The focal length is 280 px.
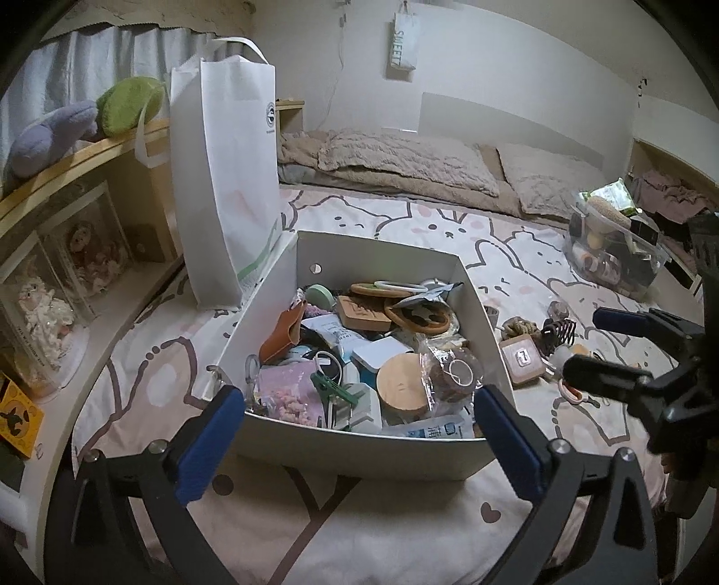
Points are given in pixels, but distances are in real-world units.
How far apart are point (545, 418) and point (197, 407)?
46.7cm

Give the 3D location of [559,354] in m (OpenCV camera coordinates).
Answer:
(0.328, 0.072, 0.355)

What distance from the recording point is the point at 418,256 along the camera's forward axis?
42.6 centimetres

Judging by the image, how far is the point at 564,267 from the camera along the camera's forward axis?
2.112 feet

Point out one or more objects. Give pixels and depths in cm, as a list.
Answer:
- white open-topped container [359, 445]: 19.0 cm

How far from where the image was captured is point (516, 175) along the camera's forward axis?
0.929 m

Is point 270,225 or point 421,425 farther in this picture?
point 270,225

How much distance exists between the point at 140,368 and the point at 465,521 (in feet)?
1.492

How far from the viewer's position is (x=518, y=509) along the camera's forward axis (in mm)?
212

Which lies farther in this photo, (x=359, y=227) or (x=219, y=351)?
(x=359, y=227)

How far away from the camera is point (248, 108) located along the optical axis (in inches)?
11.48

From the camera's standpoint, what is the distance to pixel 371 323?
355mm

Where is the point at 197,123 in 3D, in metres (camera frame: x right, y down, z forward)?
(-0.192, -0.226, 0.237)

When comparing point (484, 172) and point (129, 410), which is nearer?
point (129, 410)

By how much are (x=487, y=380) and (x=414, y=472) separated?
0.404 ft

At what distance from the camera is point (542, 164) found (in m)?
0.896

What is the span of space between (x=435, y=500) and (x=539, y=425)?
0.192 meters

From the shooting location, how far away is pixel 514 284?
559 millimetres
